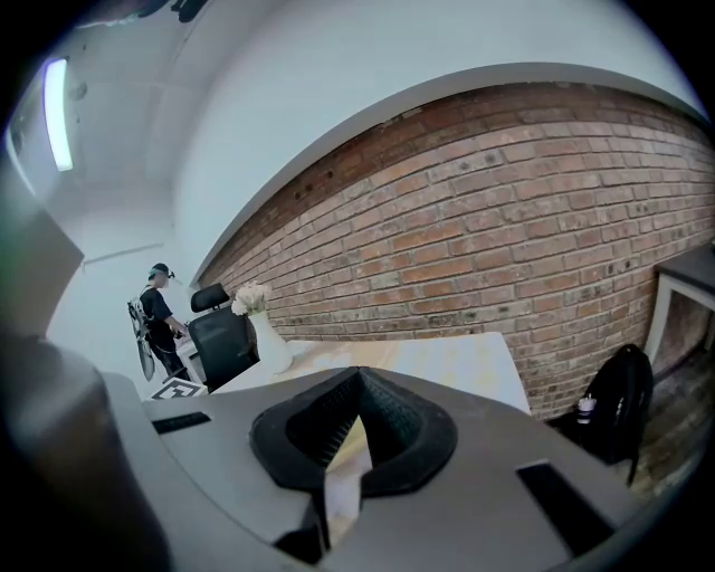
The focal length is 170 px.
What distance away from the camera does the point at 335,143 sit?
49.4 cm

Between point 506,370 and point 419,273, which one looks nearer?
point 506,370

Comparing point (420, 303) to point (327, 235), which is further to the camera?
point (327, 235)

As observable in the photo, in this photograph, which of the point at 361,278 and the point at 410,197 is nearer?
the point at 410,197

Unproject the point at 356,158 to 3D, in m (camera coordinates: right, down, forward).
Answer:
(-0.007, -0.473, 0.545)

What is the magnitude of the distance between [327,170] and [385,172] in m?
0.252

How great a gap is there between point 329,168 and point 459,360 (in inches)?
30.69

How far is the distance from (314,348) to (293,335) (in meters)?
0.462

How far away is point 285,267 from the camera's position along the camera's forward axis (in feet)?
2.852

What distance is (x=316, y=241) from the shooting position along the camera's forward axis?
727mm

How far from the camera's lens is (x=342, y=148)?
555mm

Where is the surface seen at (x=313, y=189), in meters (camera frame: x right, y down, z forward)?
(-0.197, -0.414, 0.664)

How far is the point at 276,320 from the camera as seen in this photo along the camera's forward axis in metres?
1.046

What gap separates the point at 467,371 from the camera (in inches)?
10.88

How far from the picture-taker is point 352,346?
54.3 centimetres

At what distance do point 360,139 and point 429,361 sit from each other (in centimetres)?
75.4

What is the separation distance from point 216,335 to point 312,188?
4.314ft

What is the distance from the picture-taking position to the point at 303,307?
2.889ft

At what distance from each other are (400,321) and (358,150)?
0.673 meters

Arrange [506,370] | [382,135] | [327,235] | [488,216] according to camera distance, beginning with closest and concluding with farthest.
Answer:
[506,370], [488,216], [382,135], [327,235]

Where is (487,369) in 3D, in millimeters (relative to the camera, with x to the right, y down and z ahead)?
(247, 162, 258)

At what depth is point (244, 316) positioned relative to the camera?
1.206 meters

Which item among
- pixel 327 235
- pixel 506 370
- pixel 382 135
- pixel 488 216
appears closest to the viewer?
pixel 506 370
